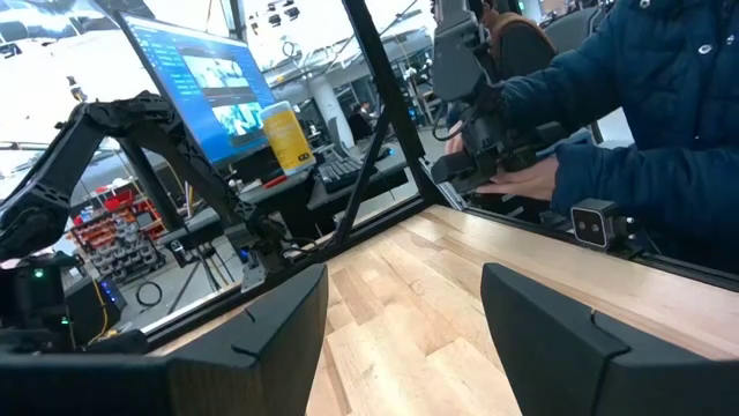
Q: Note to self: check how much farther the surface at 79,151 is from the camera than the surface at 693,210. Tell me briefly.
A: By about 12.5cm.
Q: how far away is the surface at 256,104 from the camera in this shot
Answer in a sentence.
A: I'd estimate 134.3cm.
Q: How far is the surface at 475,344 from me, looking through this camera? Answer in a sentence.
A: That's 36.6cm.
